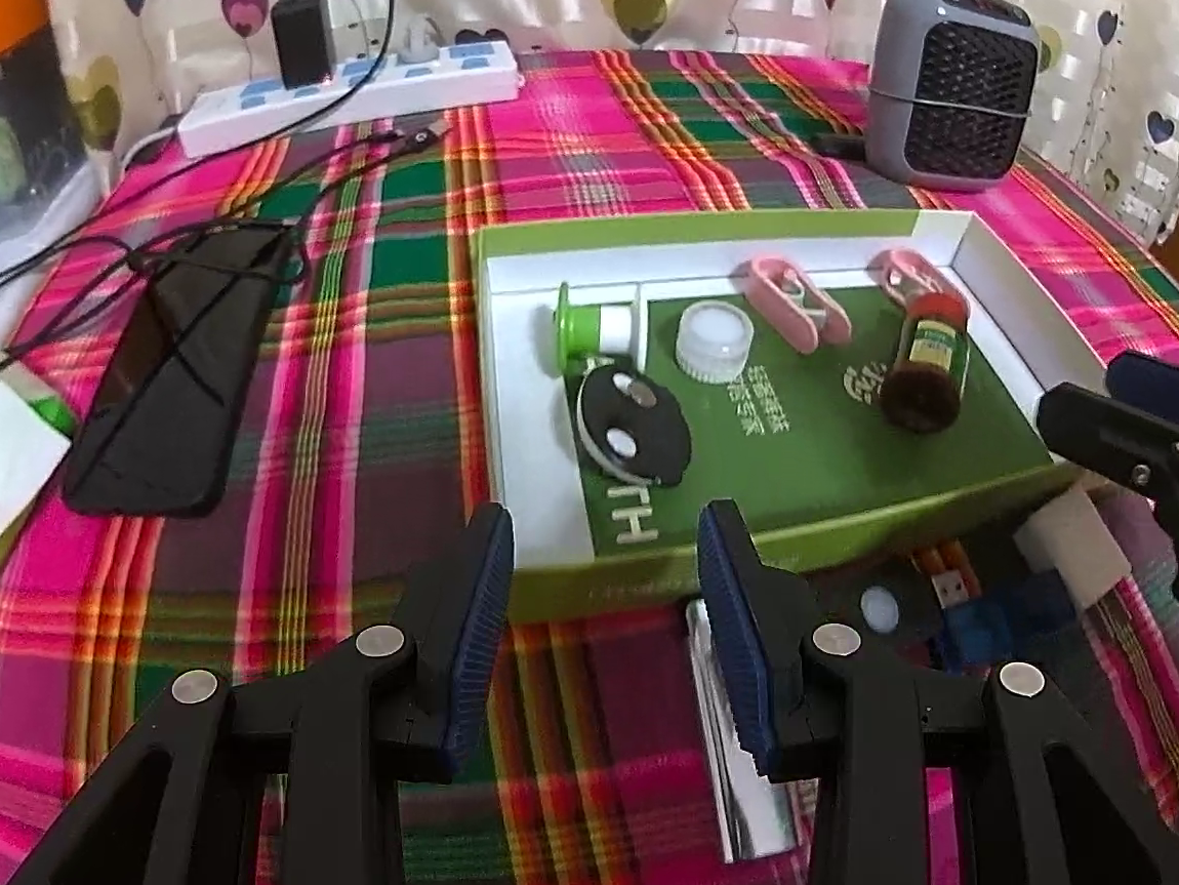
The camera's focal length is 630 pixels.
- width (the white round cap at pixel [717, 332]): 2.6 cm.
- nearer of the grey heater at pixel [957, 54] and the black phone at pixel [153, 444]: The black phone.
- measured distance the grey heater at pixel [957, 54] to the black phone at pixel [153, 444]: 43.0 cm.
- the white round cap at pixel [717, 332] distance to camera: 22.2 cm.
